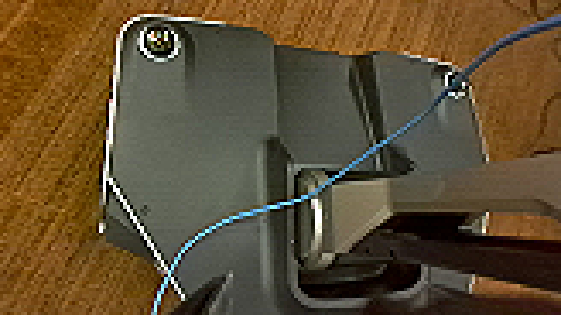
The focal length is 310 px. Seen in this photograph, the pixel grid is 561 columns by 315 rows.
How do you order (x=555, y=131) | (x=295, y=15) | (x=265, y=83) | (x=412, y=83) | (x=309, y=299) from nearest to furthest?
(x=309, y=299) → (x=265, y=83) → (x=412, y=83) → (x=295, y=15) → (x=555, y=131)

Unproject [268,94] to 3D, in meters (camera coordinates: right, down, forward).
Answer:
(-0.018, -0.095, 0.467)

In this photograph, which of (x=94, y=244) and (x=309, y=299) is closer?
(x=309, y=299)

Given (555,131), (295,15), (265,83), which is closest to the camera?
(265,83)

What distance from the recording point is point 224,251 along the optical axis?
38.0 cm

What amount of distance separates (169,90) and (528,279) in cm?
42.0

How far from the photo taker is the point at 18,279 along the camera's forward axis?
1.928 ft

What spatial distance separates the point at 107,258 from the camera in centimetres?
63.7

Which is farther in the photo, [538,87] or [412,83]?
[538,87]

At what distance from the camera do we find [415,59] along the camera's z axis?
0.598 metres

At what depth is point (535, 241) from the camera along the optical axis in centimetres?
22.3

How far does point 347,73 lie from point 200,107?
0.982 ft

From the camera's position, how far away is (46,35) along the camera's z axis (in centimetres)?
65.7

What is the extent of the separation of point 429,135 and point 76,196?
70.2 cm

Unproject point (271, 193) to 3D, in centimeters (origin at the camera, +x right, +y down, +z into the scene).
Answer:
(-1.1, 4.7, 41.0)

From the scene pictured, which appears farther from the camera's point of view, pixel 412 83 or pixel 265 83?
pixel 412 83

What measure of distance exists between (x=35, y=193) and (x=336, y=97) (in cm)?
62.2

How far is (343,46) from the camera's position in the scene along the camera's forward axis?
905 mm

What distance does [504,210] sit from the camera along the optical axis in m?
0.214

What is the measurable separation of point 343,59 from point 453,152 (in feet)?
0.868

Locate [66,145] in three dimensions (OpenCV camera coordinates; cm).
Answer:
(-44.5, -2.5, 64.1)

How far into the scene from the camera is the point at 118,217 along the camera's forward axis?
376mm

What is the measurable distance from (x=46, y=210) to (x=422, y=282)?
2.298ft
